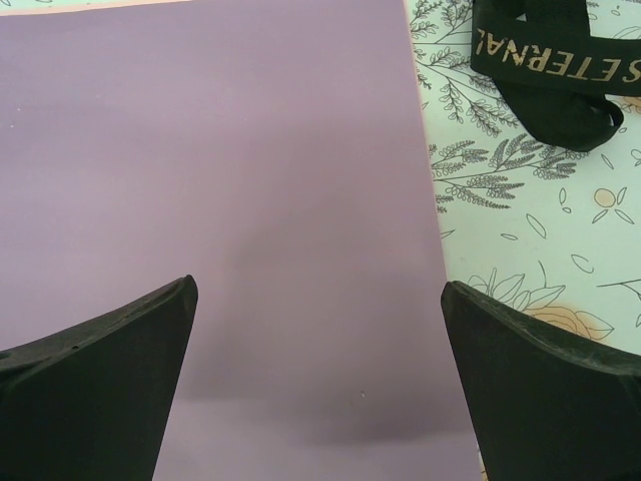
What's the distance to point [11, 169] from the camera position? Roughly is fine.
I'd say 19 centimeters.
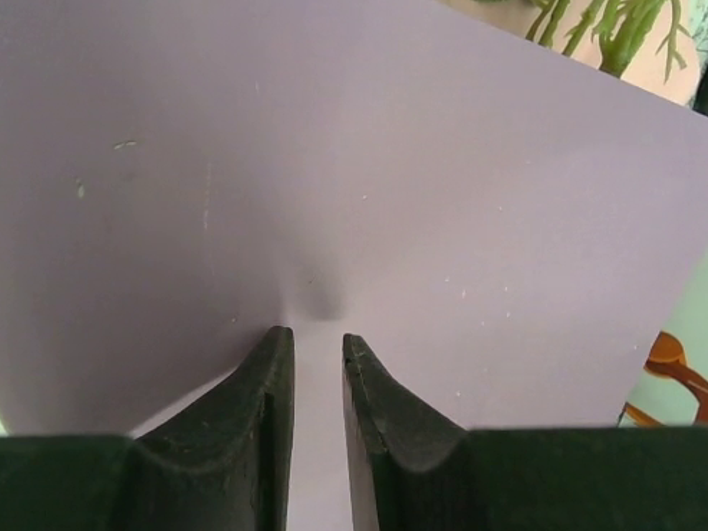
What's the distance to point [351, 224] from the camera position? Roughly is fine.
I'd say 16 centimeters.
